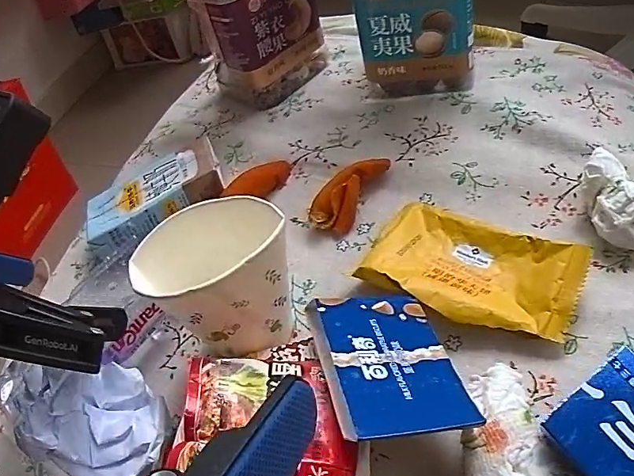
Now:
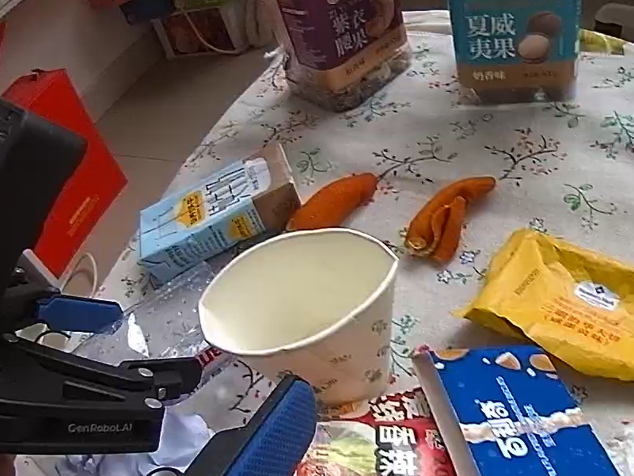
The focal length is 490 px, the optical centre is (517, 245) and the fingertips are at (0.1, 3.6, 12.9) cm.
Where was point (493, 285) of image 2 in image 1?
[379, 248]
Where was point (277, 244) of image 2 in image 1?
[191, 211]
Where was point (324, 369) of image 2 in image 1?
[228, 313]
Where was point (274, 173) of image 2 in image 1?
[200, 161]
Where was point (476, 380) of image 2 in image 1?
[352, 321]
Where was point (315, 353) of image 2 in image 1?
[217, 295]
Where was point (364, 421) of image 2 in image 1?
[262, 361]
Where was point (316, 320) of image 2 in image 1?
[218, 269]
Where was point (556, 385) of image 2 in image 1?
[424, 327]
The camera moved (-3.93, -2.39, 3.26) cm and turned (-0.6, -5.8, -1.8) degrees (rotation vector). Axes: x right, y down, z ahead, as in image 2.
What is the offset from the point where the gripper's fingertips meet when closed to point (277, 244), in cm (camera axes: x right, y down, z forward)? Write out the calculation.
Same point in image 1: (191, 211)
Lens distortion: too large to triangulate
Depth ~ 18.8 cm
Right of the camera ~ -10.1 cm
Down from the camera ~ 0.0 cm
From the fingertips = (right, down, depth) - fingertips = (-10.1, 0.0, 18.8) - (0.1, 3.6, 12.9) = (-10.2, -3.6, 5.9) cm
Between the fingers? no
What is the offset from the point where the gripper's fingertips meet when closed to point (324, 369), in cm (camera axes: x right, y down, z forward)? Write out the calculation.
Same point in image 1: (228, 313)
Lens distortion: significant, but it mostly cancels in the depth
With the camera's turn undone = (228, 313) rotated by (0.6, 5.8, 1.8) degrees = (290, 297)
Disparity in y = 297 - 369 = -72 px
Pixels from centre = 297 - 245 = 52 px
Depth = (focal length * move down - pixels from centre * move ahead) / disparity = (490 * (-2.39) - 52 * 3.26) / (-72) = (-1171.1 - 169.52) / (-72) = -1340.62 / (-72) = 18.6 cm
Right of the camera ~ -8.0 cm
Down from the camera ~ 5.1 cm
From the fingertips = (right, down, depth) - fingertips = (-8.0, 5.1, 18.6) - (0.1, 3.6, 12.9) = (-8.1, 1.5, 5.7) cm
Between the fingers? no
